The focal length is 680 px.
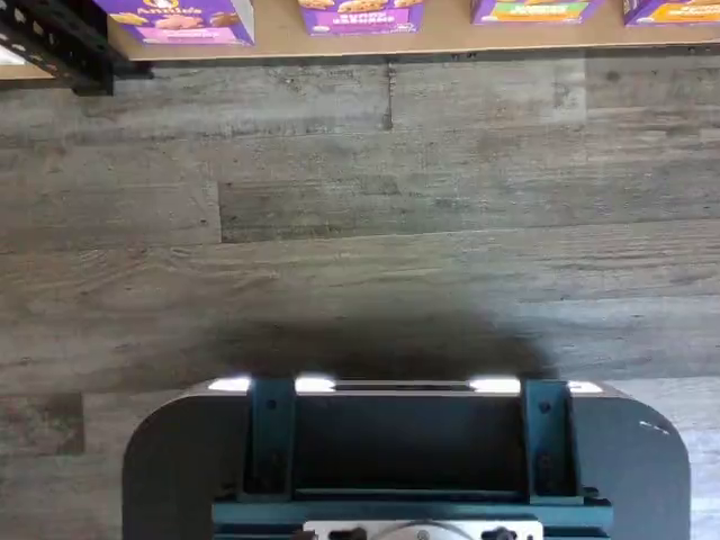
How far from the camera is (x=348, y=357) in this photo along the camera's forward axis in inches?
36.59

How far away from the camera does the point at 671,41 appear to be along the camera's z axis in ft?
2.813

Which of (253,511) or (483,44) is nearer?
(253,511)

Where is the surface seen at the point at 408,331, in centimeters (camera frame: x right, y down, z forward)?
(5.4, 6.8, 92.8)

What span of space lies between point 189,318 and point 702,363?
70.3 centimetres

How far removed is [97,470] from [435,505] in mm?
582

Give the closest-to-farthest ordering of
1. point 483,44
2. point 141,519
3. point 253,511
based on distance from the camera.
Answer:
point 253,511 < point 141,519 < point 483,44

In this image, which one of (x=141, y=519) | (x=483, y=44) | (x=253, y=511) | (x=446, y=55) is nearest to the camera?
(x=253, y=511)

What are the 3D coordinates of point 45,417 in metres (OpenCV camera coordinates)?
(-0.445, 0.186, 0.938)

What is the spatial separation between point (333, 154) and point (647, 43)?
423 mm

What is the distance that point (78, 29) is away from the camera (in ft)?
2.423

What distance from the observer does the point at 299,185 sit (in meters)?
0.926

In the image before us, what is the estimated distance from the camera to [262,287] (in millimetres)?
931

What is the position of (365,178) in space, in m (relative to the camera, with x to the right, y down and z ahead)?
(-0.006, -0.142, 0.926)

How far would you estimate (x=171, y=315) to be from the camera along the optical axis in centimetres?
93.3

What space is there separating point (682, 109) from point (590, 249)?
22.4 centimetres

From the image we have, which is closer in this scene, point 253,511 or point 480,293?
point 253,511

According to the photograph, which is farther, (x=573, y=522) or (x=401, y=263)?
(x=401, y=263)

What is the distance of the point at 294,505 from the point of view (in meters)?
0.552

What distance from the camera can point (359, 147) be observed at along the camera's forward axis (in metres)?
0.925

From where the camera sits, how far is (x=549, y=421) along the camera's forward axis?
0.585 meters

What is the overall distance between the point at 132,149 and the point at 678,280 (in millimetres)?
765

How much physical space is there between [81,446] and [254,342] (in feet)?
0.909
